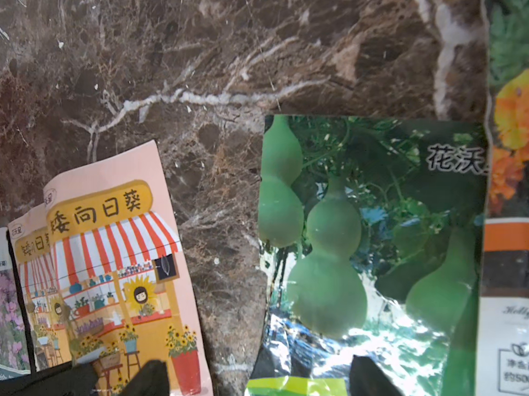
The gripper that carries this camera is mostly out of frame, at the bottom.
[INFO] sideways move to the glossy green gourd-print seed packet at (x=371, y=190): Right 4.8 cm
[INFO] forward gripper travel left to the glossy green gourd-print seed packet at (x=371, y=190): 6.0 cm
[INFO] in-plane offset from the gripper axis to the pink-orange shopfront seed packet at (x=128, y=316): Left 9.5 cm, down 8.3 cm
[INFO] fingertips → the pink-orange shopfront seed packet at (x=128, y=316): 16.2 cm
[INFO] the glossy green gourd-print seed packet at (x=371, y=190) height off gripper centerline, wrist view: Up 3.1 cm
